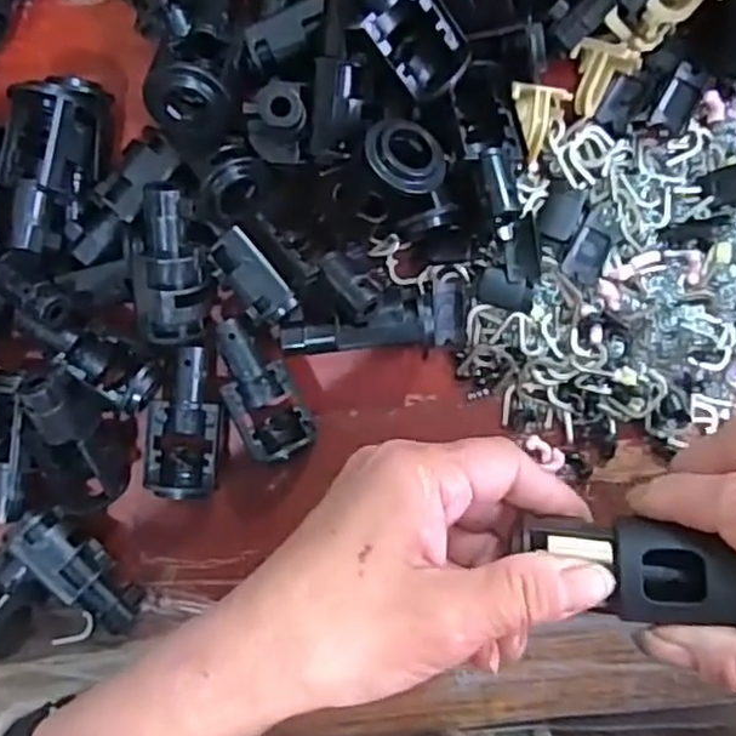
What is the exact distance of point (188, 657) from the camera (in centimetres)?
20.2

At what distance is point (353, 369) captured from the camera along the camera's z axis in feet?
0.919

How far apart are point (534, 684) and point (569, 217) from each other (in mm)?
169

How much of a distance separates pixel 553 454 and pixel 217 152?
16.2cm

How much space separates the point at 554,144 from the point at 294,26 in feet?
0.331

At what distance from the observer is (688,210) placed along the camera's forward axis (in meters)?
0.268

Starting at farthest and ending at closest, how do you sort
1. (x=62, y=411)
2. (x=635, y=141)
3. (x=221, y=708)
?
(x=635, y=141)
(x=62, y=411)
(x=221, y=708)

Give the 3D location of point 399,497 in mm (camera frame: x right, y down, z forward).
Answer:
(9, 36, 207)

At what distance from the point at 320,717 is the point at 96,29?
0.267m

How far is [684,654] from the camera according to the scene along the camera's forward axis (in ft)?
0.715

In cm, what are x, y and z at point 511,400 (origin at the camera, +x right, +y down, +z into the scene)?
(5.4, 1.2, 27.9)

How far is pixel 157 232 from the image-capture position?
23.9 centimetres

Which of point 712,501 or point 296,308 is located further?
point 296,308

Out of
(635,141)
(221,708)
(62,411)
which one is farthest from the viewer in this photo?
(635,141)

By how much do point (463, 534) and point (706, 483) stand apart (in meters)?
0.076

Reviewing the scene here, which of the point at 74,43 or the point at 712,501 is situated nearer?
the point at 712,501

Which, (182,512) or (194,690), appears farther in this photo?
(182,512)

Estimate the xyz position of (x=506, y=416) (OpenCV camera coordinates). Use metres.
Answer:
(0.052, 0.018, 0.279)

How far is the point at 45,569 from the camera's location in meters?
0.257

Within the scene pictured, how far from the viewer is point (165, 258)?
0.243 m

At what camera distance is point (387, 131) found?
0.223 metres

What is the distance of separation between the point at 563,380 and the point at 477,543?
0.225ft

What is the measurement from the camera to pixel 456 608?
0.655 ft
